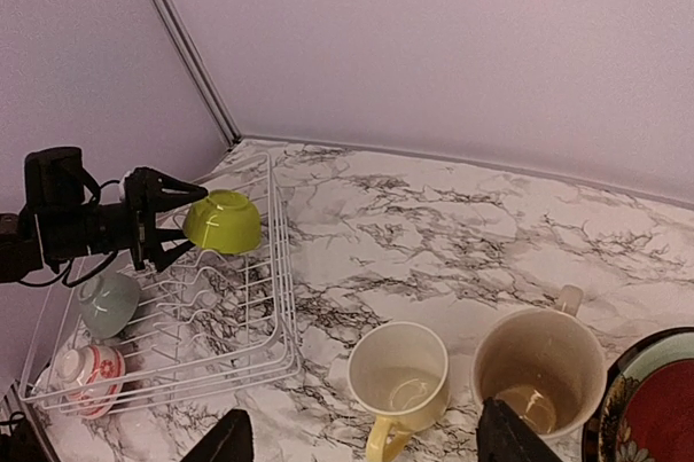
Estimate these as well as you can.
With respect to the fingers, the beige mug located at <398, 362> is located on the right.
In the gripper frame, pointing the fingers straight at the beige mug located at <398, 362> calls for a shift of 3.8 centimeters to the right and 17.5 centimeters down.
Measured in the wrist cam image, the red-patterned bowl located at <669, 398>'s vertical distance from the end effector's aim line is 14.9 centimeters down.
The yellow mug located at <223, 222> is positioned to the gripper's left.
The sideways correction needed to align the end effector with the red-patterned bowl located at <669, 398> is 26.6 centimeters to the right.
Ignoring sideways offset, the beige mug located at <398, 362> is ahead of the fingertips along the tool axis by 19.7 centimeters.
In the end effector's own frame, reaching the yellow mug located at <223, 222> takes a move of 17.1 centimeters to the left, 11.9 centimeters down and 38.2 centimeters forward.
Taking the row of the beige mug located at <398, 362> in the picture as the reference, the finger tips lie below it.
